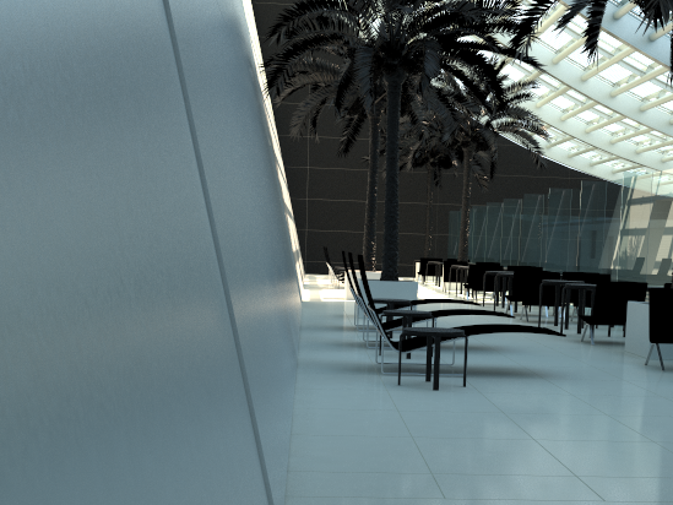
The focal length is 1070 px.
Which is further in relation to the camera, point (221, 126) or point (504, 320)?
point (504, 320)

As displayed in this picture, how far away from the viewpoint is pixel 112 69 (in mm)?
2618

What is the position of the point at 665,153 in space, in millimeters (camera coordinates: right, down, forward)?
(11382, -3386, 37213)

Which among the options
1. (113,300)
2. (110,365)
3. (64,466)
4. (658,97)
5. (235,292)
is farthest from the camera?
(658,97)

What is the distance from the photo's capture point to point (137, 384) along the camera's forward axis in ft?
6.75

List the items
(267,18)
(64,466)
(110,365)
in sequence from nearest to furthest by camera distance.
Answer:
(64,466), (110,365), (267,18)

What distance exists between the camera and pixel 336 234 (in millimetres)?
43464

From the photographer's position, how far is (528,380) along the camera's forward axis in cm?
1022

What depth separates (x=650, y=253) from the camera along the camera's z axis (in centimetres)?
1822

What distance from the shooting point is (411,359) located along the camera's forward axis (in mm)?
11825

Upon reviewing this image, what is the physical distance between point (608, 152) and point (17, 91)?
3706 centimetres

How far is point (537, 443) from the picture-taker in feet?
22.5

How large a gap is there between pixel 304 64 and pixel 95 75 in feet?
71.7

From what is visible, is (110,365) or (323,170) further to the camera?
(323,170)

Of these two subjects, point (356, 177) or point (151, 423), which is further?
point (356, 177)

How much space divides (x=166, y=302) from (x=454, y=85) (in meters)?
29.2

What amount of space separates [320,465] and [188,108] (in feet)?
7.97

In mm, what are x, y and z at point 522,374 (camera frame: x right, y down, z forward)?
(1893, 1235, 10717)

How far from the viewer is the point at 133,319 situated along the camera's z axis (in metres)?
2.16

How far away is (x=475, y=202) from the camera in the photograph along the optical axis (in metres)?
43.6

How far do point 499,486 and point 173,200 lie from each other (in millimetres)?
2983

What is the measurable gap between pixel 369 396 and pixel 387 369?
2.01 metres

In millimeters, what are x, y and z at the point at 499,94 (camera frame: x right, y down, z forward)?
(2763, -2626, 18406)
